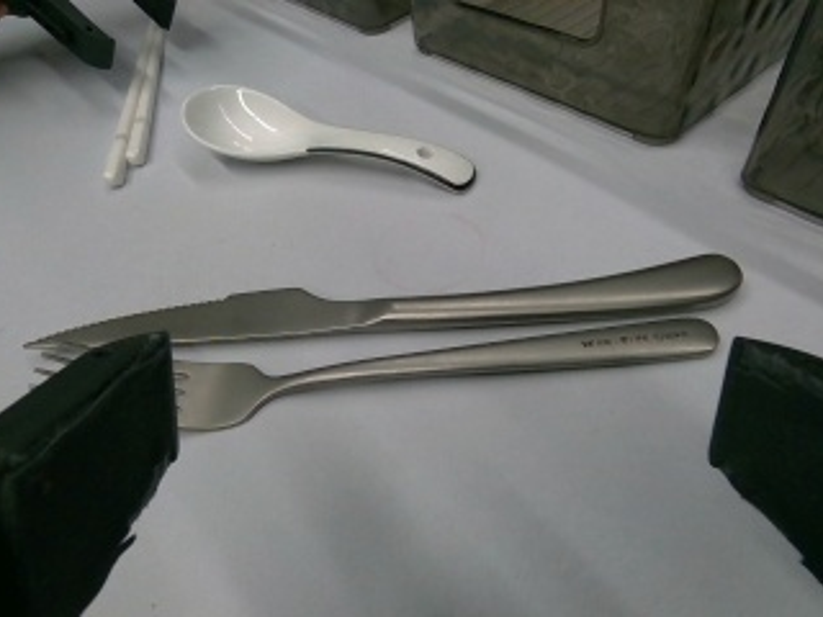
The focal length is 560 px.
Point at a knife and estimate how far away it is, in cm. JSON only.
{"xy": [690, 284], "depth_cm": 16.6}
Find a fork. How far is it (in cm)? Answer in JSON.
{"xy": [225, 392], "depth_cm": 17.1}
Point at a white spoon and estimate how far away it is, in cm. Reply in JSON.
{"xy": [235, 119], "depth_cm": 25.0}
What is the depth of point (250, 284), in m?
0.201
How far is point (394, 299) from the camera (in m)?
0.181
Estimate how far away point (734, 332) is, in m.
0.158
